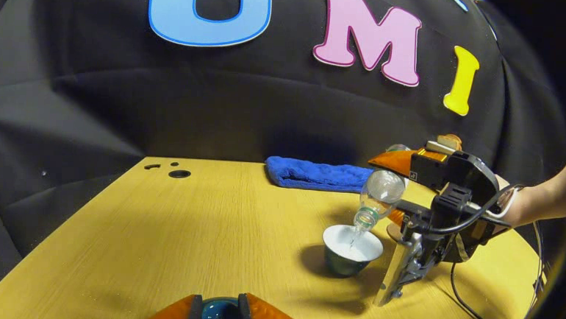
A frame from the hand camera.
the spot at pixel (161, 18) or the spot at pixel (56, 241) farther away: the spot at pixel (161, 18)
lens-to-spot at pixel (310, 231) distance: 14.9 in
the spot at pixel (151, 192) z distance from camera: 17.1 in
the spot at pixel (344, 84) distance to camera: 23.9 in
Euclidean the spot at pixel (56, 241)–the spot at pixel (236, 31): 23.6 in
